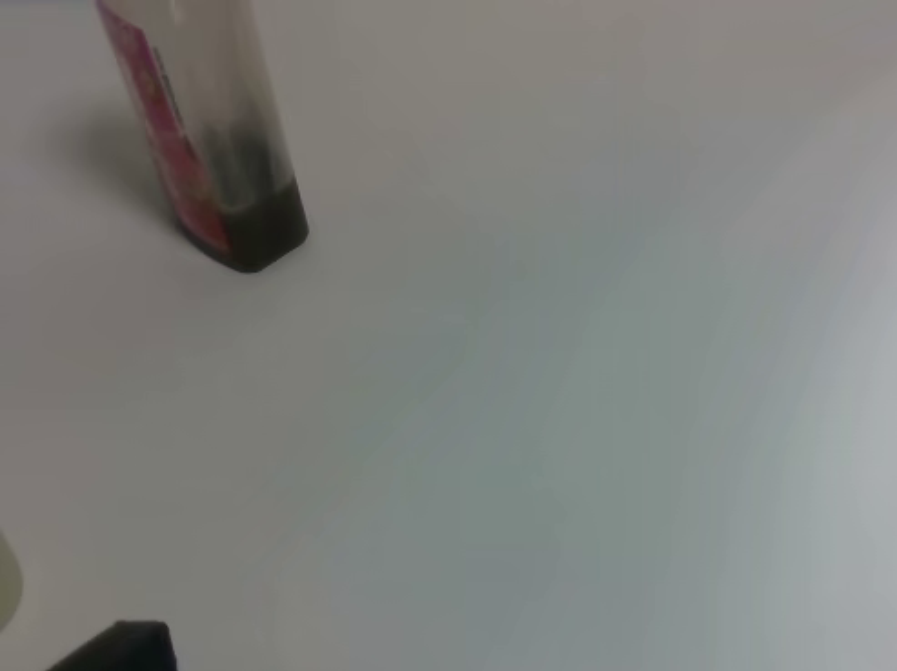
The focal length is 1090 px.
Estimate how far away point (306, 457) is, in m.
0.404
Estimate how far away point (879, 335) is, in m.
0.448
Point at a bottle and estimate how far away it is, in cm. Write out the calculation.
Position in the image: (201, 128)
Edge pixels: (150, 145), (274, 103)
Span in the image = √((274 − 150)² + (145 − 103)²) = 131 px
Real span ≈ 5.4 cm
Depth = focal length × real span ÷ span in the image = 1090 × 5.4 ÷ 131 = 44.9 cm
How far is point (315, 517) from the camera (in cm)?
38.7
